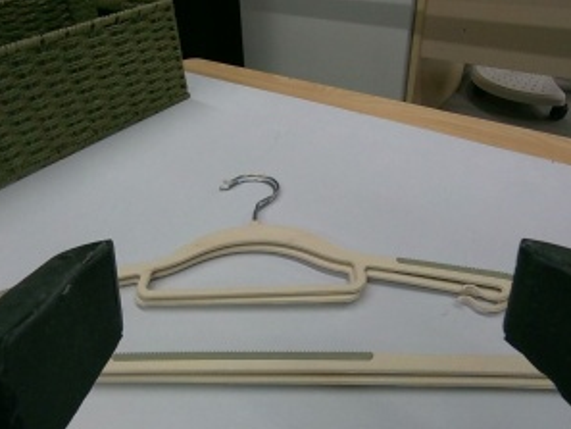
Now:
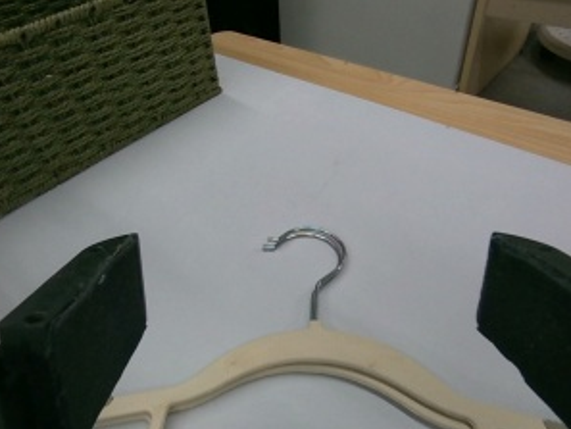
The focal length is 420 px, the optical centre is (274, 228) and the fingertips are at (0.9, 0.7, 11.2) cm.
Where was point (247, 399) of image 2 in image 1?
[207, 267]
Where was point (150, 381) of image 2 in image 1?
[138, 263]
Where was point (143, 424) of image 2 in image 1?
[134, 284]
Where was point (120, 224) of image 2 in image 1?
[111, 180]
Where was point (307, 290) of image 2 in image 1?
[251, 209]
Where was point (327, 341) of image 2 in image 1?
[262, 230]
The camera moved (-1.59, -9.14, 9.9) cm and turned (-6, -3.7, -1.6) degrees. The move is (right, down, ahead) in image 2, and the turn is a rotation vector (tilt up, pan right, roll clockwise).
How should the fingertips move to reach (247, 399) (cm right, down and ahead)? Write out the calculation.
In image 1: (207, 267)
Lens distortion: small
With the camera's turn undone = (207, 267) rotated by (6, 3.7, 1.6) degrees = (234, 221)
Shift in y = 221 − 399 = -178 px
Pixels from centre = 221 − 228 = -7 px
Depth = (focal length × move down − pixels from centre × move ahead) ÷ shift = (420 × (-9.14) − (-7) × 9.9) ÷ (-178) = (-3838.8 − (-69.3)) ÷ (-178) = -3769.5 ÷ (-178) = 21.2 cm
Right of the camera = (x − centre x) × depth ÷ focal length = (247 − 274) × 21.2 ÷ 420 = -1.4 cm
Down from the camera = (y − centre y) × depth ÷ focal length = (399 − 228) × 21.2 ÷ 420 = 8.6 cm
From the fingertips = (right, down, depth) − fingertips = (-1.4, 8.6, 21.2) − (0.9, 0.7, 11.2) = (-2.3, 7.9, 10.0) cm
Would closing now pinch that exact spot? no
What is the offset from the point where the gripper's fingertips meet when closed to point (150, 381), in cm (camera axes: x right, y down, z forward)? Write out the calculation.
In image 1: (138, 263)
Lens distortion: small
With the camera's turn undone = (138, 263) rotated by (6, 3.7, 1.6) degrees = (167, 215)
Shift in y = 215 − 381 = -166 px
Pixels from centre = 215 − 228 = -13 px
Depth = (focal length × move down − pixels from centre × move ahead) ÷ shift = (420 × (-9.14) − (-13) × 9.9) ÷ (-166) = (-3838.8 − (-128.7)) ÷ (-166) = -3710.1 ÷ (-166) = 22.3 cm
Right of the camera = (x − centre x) × depth ÷ focal length = (150 − 274) × 22.3 ÷ 420 = -6.6 cm
Down from the camera = (y − centre y) × depth ÷ focal length = (381 − 228) × 22.3 ÷ 420 = 8.1 cm
From the fingertips = (right, down, depth) − fingertips = (-6.6, 8.1, 22.3) − (0.9, 0.7, 11.2) = (-7.5, 7.4, 11.1) cm
Would closing now pinch that exact spot? no
